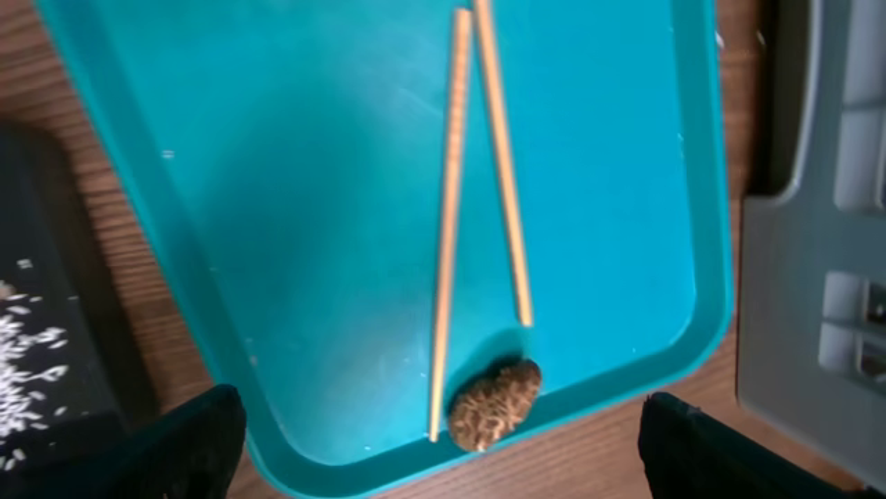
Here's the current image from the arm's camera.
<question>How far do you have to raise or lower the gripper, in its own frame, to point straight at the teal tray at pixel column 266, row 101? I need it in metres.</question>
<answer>up: 0.042 m</answer>
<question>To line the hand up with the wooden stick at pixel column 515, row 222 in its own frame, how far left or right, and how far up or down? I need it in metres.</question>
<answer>right: 0.040 m, down: 0.025 m</answer>
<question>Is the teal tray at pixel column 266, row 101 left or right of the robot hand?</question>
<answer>left</answer>
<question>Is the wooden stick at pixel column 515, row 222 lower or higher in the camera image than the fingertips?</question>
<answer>higher</answer>
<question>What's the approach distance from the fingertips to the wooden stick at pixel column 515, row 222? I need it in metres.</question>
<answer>0.163 m</answer>
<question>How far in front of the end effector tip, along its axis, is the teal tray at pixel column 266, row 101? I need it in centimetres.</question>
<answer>15.3 cm</answer>
